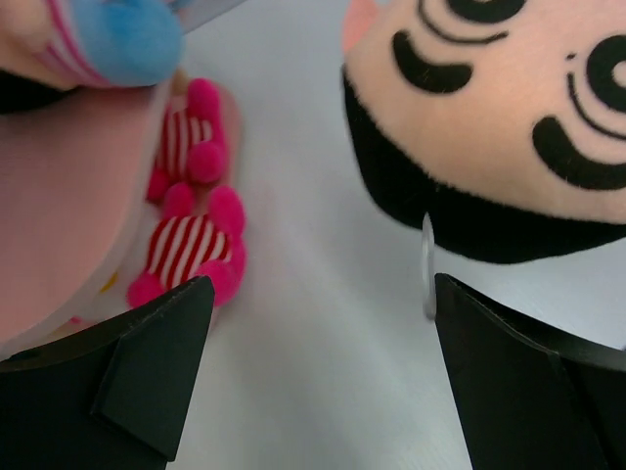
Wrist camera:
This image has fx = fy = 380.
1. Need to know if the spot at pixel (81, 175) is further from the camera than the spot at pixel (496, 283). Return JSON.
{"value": false}
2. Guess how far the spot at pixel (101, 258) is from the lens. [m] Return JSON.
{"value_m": 0.229}
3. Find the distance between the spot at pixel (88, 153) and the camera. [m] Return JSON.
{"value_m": 0.266}
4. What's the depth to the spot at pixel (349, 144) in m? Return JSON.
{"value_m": 0.476}
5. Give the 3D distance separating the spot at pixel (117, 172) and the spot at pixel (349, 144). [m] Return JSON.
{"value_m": 0.290}
